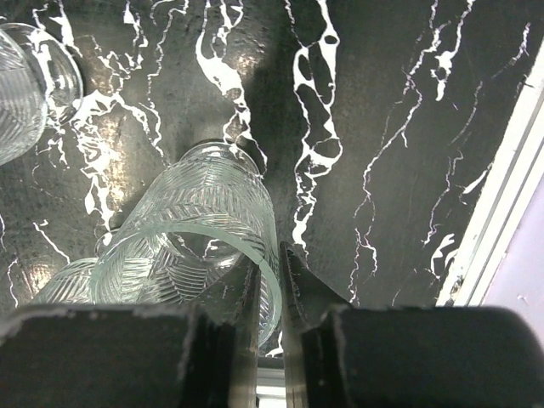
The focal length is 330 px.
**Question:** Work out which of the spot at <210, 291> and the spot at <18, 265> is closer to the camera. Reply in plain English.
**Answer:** Of the spot at <210, 291> and the spot at <18, 265>, the lower depth value goes to the spot at <210, 291>.

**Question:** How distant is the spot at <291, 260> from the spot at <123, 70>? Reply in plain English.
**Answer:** The estimated distance from the spot at <291, 260> to the spot at <123, 70> is 6.1 inches.

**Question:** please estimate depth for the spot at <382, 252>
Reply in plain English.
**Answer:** In camera coordinates, the spot at <382, 252> has a depth of 9.7 inches.

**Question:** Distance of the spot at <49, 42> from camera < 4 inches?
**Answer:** Nope

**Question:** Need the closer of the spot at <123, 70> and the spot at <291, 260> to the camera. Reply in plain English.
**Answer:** From the camera's viewpoint, the closer of the spot at <123, 70> and the spot at <291, 260> is the spot at <291, 260>.

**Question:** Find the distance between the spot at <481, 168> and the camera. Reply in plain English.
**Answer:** The distance between the lens and the spot at <481, 168> is 8.5 inches.

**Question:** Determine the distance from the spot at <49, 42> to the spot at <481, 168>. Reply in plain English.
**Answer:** The segment joining the spot at <49, 42> and the spot at <481, 168> has a length of 10.7 inches.

